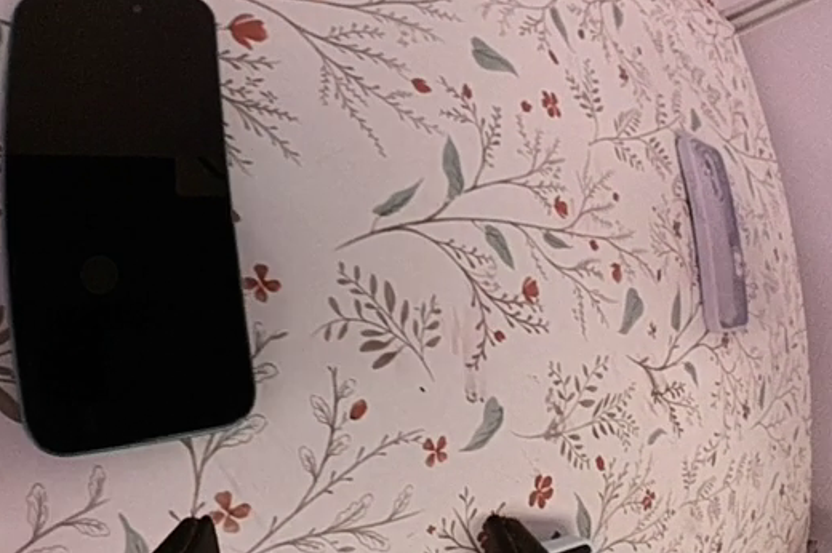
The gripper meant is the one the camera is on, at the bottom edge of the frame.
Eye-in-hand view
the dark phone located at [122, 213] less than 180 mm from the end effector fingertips yes
